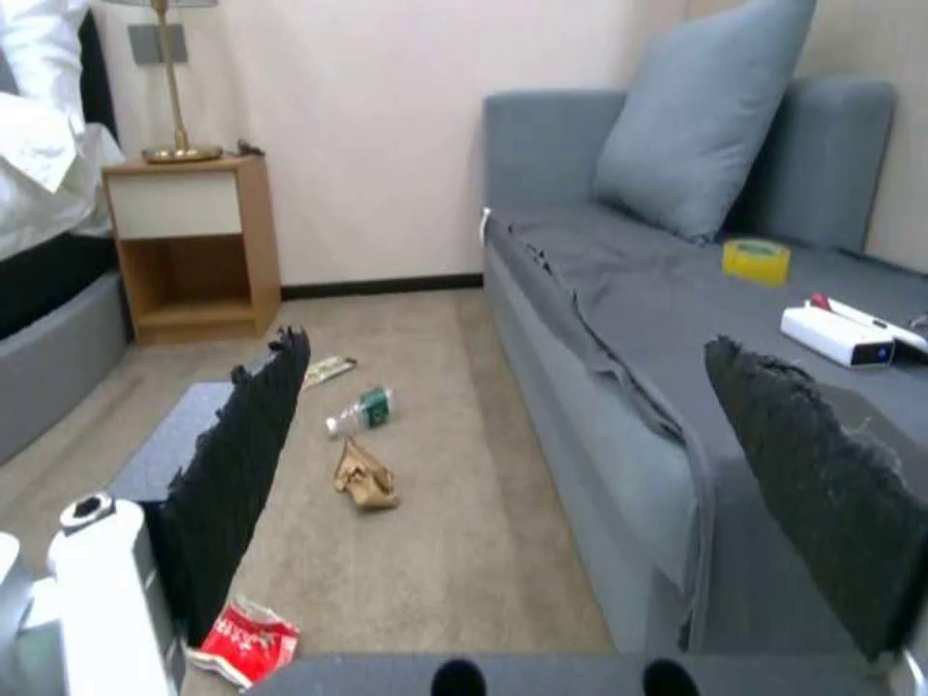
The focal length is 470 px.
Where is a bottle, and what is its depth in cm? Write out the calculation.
Position in the image: (375, 407)
Endpoints: (327, 429), (395, 399)
Span in the image = √((395 - 327)² + (429 - 399)²) = 74 px
True span ≈ 17.2 cm
Distance = focal length · true span / span in the image = 470 · 17.2 / 74 = 109.2 cm
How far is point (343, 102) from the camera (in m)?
1.739
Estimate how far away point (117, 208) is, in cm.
142.5
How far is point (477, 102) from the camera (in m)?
1.791
